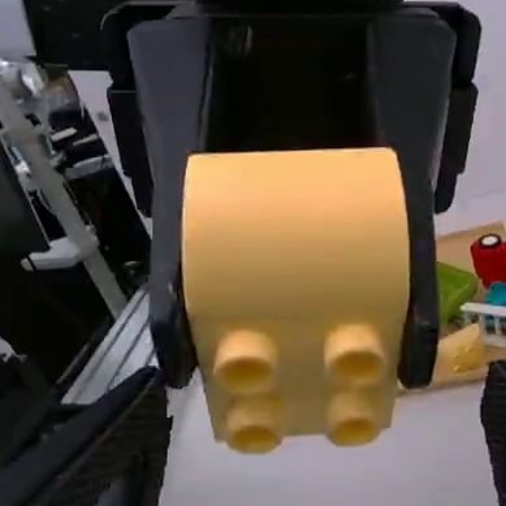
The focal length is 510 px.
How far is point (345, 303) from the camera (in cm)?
7.3
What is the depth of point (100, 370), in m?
0.695
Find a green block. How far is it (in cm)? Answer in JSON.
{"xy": [453, 289], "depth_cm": 55.8}
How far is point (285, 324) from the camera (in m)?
0.074
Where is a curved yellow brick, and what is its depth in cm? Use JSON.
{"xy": [298, 230], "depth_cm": 7.2}
